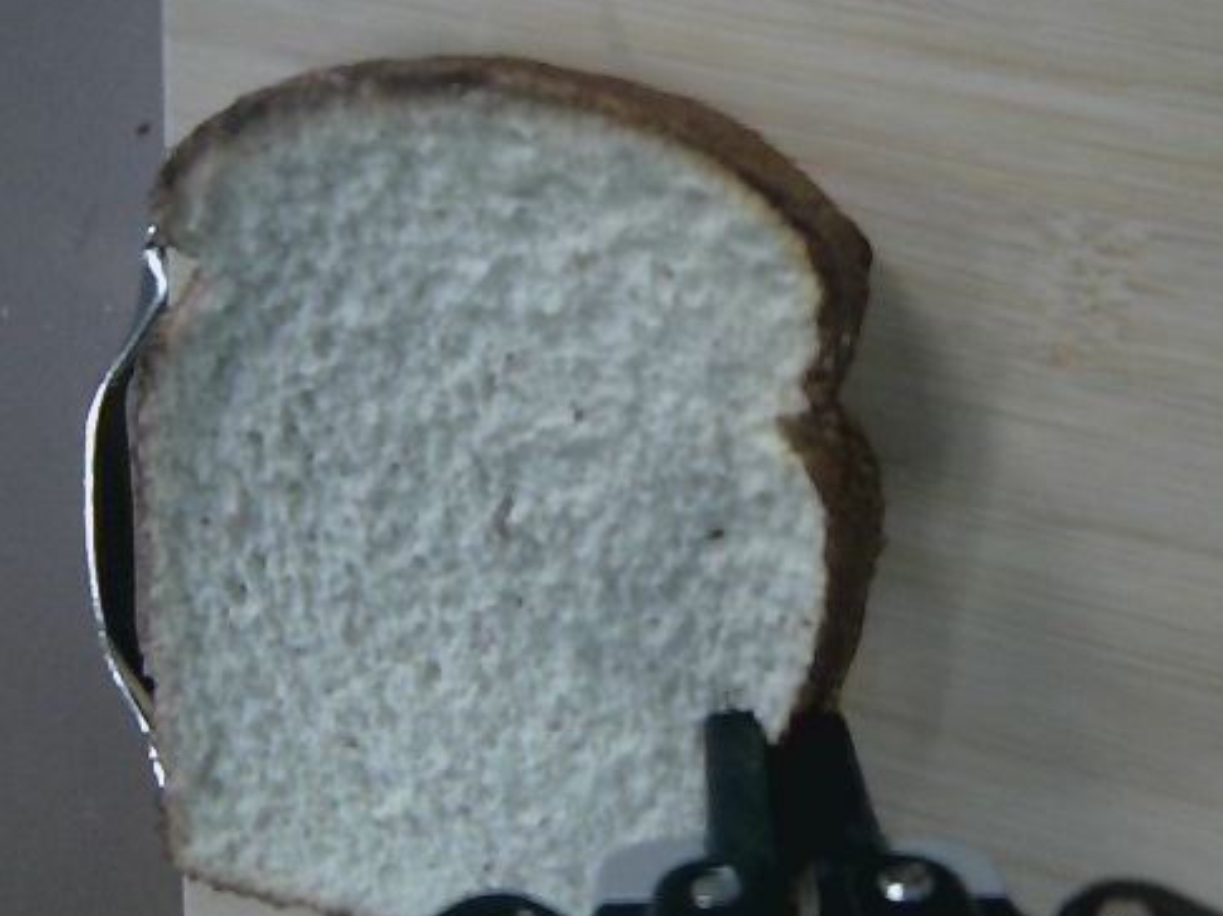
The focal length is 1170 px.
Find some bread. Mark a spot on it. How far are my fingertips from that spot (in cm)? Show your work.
Where the fingertips would meet: at (774, 788), depth: about 16.0 cm
Bread: at (508, 480), depth: about 14.7 cm
Forward = object depth - fingertip depth = 14.7 - 16.0 = -1.3 cm
Right of the fingertips: about -3.4 cm
Down from the fingertips: about -4.3 cm
Total distance = sqrt(forward^2 + right^2 + down^2) = sqrt((-1.3)^2 + (-3.4)^2 + (-4.3)^2) = 5.6 cm
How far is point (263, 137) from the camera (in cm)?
14.0
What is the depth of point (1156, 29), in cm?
12.8
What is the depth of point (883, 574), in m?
0.157
